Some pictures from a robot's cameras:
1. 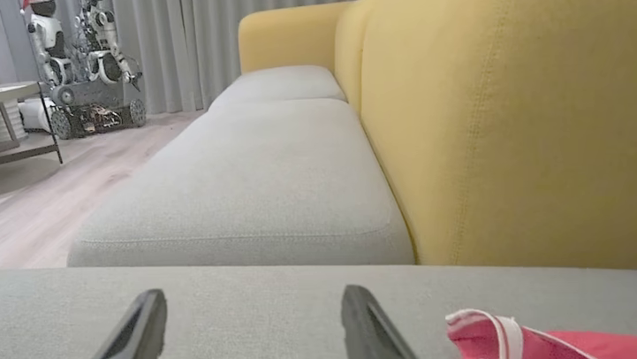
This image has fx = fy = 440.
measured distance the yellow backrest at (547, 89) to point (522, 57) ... 4cm
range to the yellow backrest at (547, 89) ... 54cm
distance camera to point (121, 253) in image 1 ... 64cm
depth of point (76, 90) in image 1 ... 320cm
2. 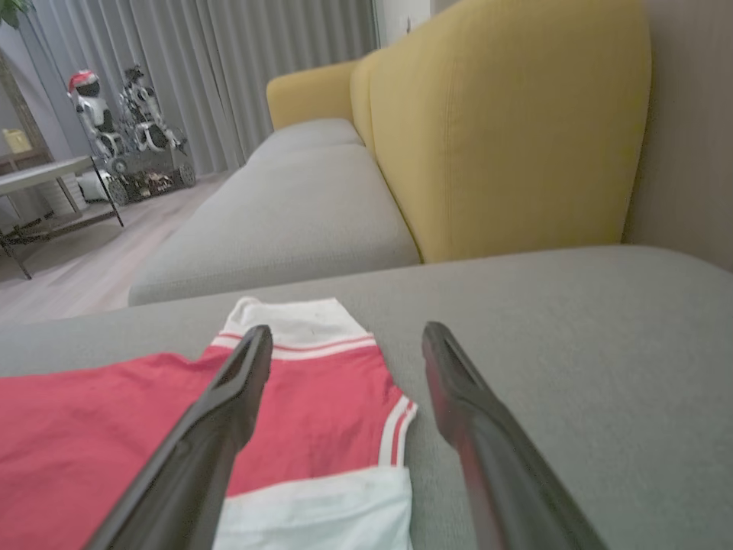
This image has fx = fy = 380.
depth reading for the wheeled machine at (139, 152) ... 312cm
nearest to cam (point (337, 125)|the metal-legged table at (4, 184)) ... the metal-legged table at (4, 184)
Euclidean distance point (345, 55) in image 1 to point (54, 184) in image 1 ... 154cm
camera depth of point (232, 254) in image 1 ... 64cm
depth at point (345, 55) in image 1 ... 208cm
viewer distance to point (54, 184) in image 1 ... 207cm
